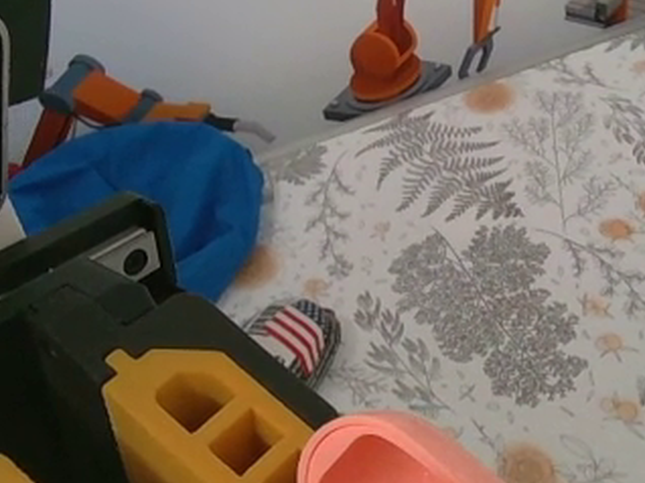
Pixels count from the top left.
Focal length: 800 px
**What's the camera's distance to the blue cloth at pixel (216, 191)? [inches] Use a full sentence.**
Measured from the camera, the blue cloth at pixel (216, 191) is 23.2 in away.

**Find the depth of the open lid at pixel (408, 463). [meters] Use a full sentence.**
The distance from the camera to the open lid at pixel (408, 463) is 0.106 m.

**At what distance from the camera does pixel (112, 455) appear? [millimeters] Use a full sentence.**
Along the camera's viewing axis, pixel (112, 455) is 145 mm out.

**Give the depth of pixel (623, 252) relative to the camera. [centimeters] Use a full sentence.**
Measured from the camera, pixel (623, 252) is 50.4 cm away.

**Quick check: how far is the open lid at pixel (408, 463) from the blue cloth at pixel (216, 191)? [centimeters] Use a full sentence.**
The estimated distance from the blue cloth at pixel (216, 191) to the open lid at pixel (408, 463) is 49.5 cm.

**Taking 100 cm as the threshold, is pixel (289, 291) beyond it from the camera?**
No

